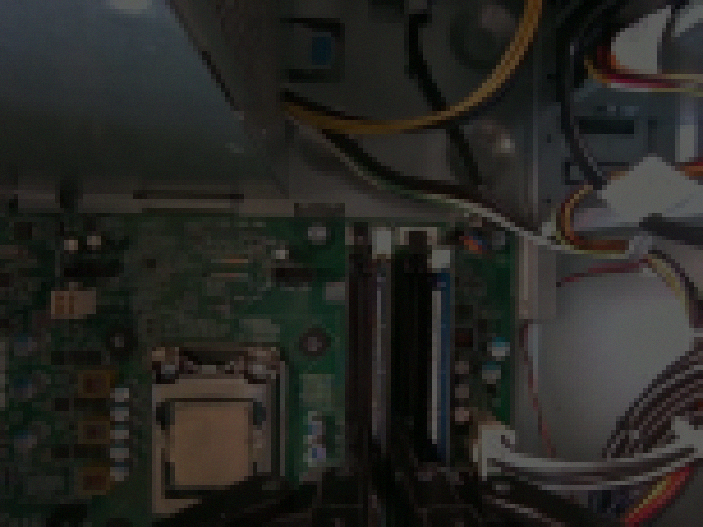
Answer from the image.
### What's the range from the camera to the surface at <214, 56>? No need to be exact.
6 centimetres

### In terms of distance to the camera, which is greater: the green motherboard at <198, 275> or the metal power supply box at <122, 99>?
the green motherboard

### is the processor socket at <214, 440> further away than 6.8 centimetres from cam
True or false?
true

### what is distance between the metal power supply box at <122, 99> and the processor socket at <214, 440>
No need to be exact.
13 centimetres

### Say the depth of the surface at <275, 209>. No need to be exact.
18 centimetres

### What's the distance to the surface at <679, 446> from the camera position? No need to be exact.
12 centimetres

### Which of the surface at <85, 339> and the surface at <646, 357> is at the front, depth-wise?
the surface at <85, 339>

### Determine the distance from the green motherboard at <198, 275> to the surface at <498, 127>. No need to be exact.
14 centimetres

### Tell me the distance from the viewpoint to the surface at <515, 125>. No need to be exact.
19 centimetres

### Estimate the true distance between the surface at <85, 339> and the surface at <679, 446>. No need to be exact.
20 centimetres

